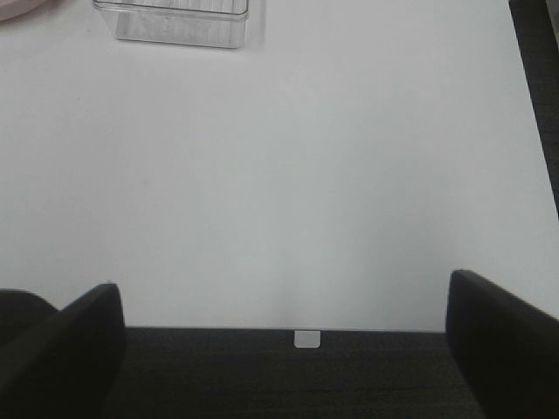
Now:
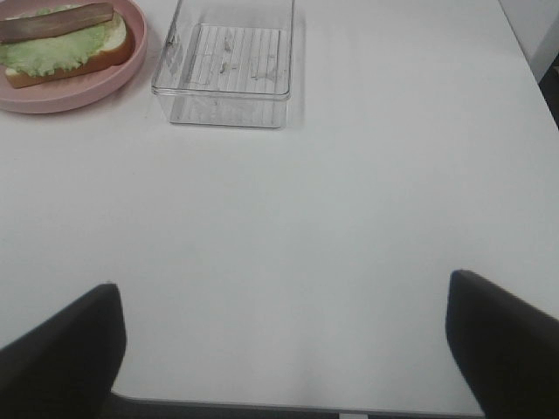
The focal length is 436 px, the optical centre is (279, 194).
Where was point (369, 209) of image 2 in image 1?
[328, 142]
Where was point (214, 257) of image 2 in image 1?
[172, 193]
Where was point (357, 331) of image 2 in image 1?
[310, 263]
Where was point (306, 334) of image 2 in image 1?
[262, 267]
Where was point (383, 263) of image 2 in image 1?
[339, 197]
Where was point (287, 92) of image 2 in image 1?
[246, 10]
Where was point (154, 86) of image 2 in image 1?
[95, 0]
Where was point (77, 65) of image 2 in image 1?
out of view
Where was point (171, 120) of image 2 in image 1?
[117, 37]
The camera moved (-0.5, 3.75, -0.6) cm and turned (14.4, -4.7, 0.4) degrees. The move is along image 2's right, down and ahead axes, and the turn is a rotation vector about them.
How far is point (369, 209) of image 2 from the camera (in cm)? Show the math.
Match in image 1: (328, 142)
Lens distortion: small
With the camera's turn undone = (328, 142) rotated by (-14.4, 4.7, -0.4) degrees = (365, 252)
Parallax in y = 252 - 209 = 43 px
Pixels from centre = 252 - 194 = 58 px
Depth = (focal length × move down - pixels from centre × move ahead) / parallax = (436 × 3.75 - 58 × (-0.6)) / 43 = (1635 - (-34.8)) / 43 = 1669.8 / 43 = 38.8 cm
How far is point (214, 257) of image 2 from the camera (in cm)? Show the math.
Match in image 1: (172, 193)
Lens distortion: small
With the camera's turn undone = (172, 193) rotated by (-14.4, 4.7, -0.4) degrees = (207, 305)
Parallax in y = 305 - 257 = 48 px
Pixels from centre = 305 - 194 = 111 px
Depth = (focal length × move down - pixels from centre × move ahead) / parallax = (436 × 3.75 - 111 × (-0.6)) / 48 = (1635 - (-66.6)) / 48 = 1701.6 / 48 = 35.4 cm
